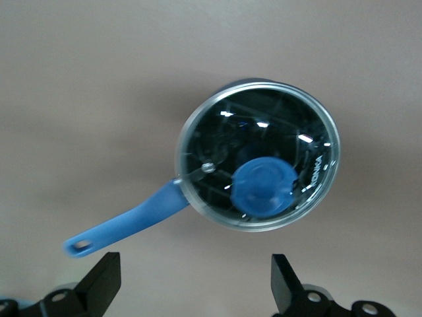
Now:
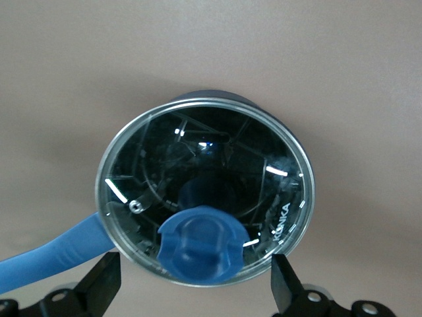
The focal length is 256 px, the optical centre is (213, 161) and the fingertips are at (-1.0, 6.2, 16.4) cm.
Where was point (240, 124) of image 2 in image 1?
[275, 102]
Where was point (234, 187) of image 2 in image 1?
[277, 150]
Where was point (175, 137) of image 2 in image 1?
[223, 118]
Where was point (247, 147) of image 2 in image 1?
[282, 120]
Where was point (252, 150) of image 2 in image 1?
[287, 121]
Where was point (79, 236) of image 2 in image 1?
[160, 199]
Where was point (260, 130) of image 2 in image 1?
[291, 105]
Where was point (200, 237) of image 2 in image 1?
[261, 181]
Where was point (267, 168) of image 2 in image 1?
[301, 132]
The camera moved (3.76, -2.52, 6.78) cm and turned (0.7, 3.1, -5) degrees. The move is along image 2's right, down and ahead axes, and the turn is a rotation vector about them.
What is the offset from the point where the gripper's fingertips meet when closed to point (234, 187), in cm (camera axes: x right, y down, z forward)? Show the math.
In image 1: (277, 150)
Lens distortion: small
Corrected for the turn = (277, 150) rotated by (-0.7, -3.1, 5) degrees = (263, 158)
Parallax in x = 263 − 234 = 29 px
Pixels from centre = 263 − 213 = 50 px
Depth = (focal length × move right − pixels from centre × move ahead) / parallax = (256 × 3.76 − 50 × 6.78) / 29 = (962.56 − 339) / 29 = 623.56 / 29 = 21.5 cm
Right of the camera = (x − centre x) × depth / focal length = (234 − 213) × 21.5 / 256 = 1.8 cm
Down from the camera = (y − centre y) × depth / focal length = (187 − 161) × 21.5 / 256 = 2.2 cm
From the fingertips = (right, down, depth) − fingertips = (1.8, 2.2, 21.5) − (-1.0, 6.2, 16.4) = (2.8, -4.0, 5.1) cm
Between the fingers? no
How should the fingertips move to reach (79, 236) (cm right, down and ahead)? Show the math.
In image 1: (160, 199)
Lens distortion: small
Corrected for the turn = (160, 199) rotated by (-0.7, -3.1, 5) degrees = (142, 197)
Parallax in x = 142 − 79 = 63 px
Pixels from centre = 142 − 213 = -71 px
Depth = (focal length × move right − pixels from centre × move ahead) / parallax = (256 × 3.76 − (-71) × 6.78) / 63 = (962.56 − (-481.38)) / 63 = 1443.94 / 63 = 22.9 cm
Right of the camera = (x − centre x) × depth / focal length = (79 − 213) × 22.9 / 256 = -12.0 cm
Down from the camera = (y − centre y) × depth / focal length = (236 − 161) × 22.9 / 256 = 6.7 cm
From the fingertips = (right, down, depth) − fingertips = (-12.0, 6.7, 22.9) − (-1.0, 6.2, 16.4) = (-11.0, 0.5, 6.5) cm
Between the fingers? no
